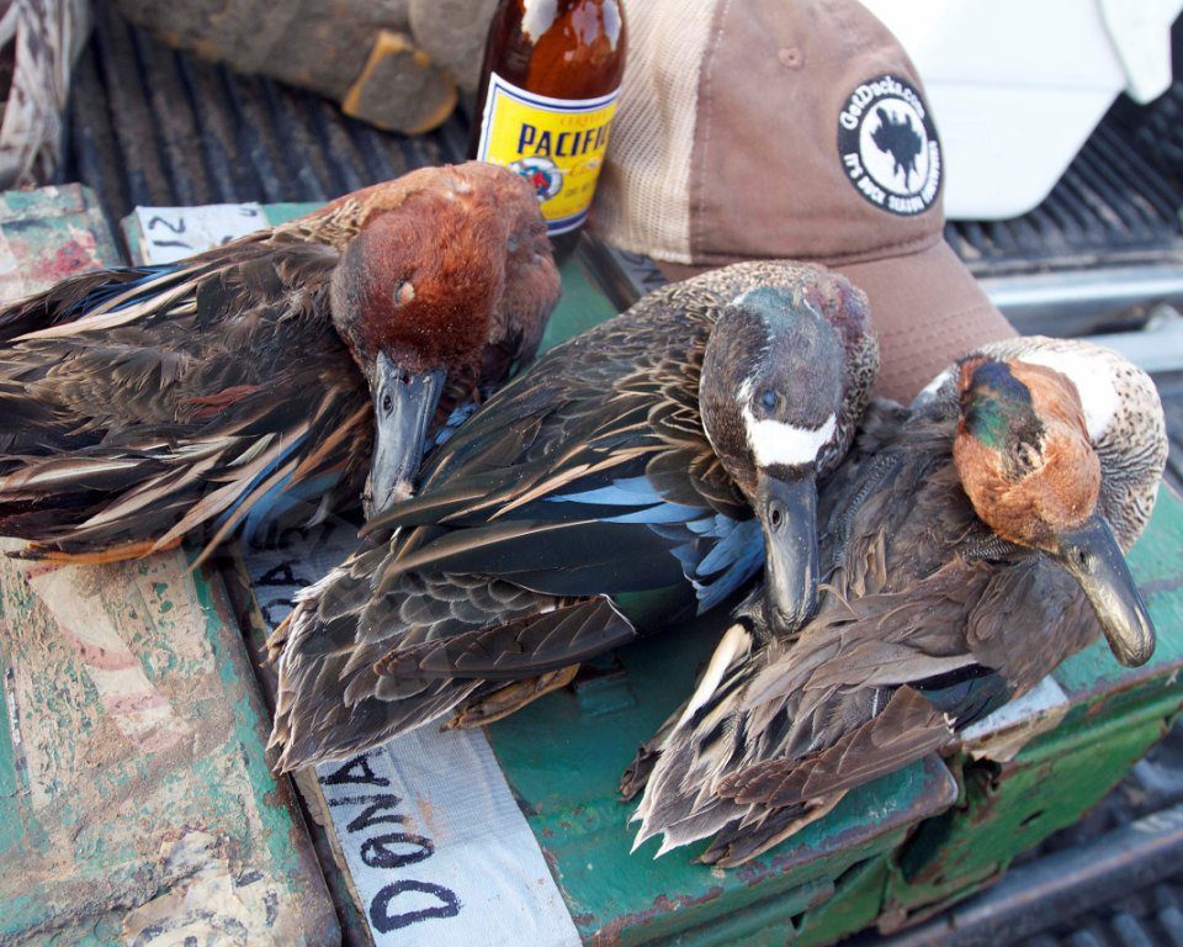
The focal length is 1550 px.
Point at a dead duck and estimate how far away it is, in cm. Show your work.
Position in the image: (588, 508)
Edges: (272, 735), (864, 316)
Apparent size = sqrt((864 - 272)^2 + (735 - 316)^2) = 725 px
True size: about 22.0 cm
Distance = focal length * true size / apparent size = 1550 * 22.0 / 725 = 47.0 cm
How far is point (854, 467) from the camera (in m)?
0.524
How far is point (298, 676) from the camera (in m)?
0.444
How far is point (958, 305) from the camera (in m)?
0.628
